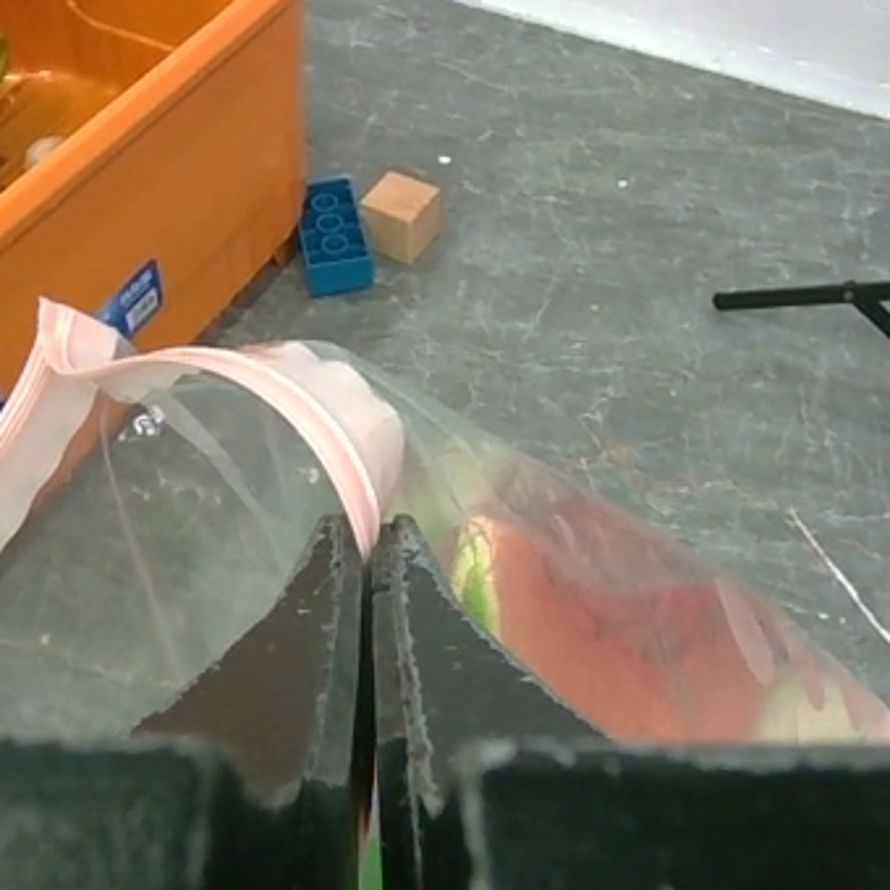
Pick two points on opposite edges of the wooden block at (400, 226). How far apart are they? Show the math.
True size ≈ 4.3 cm
Edges: (400, 174), (400, 260)
Apparent size = 260 - 174 = 86 px
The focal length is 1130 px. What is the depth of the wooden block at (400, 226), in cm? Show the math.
Distance from the camera = focal length × true size / apparent size = 1130 × 4.3 / 86 = 56.5 cm
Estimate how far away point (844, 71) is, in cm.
65.3
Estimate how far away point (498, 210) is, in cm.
59.2
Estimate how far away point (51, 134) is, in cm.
60.8
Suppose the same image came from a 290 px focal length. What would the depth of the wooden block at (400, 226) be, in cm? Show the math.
Distance from the camera = focal length × true size / apparent size = 290 × 4.3 / 86 = 14.5 cm
